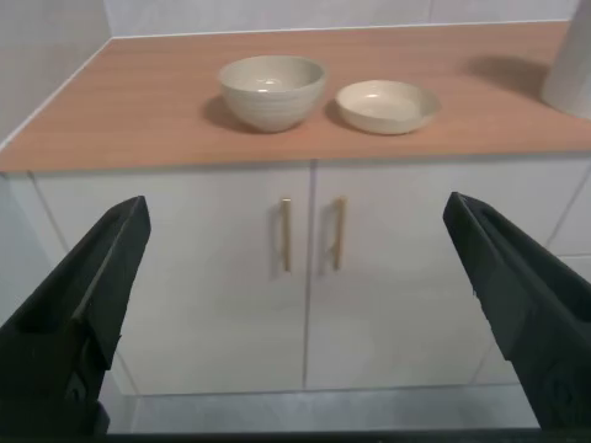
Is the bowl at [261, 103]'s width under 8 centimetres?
no
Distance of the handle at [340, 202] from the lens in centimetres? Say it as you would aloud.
fifty-seven centimetres
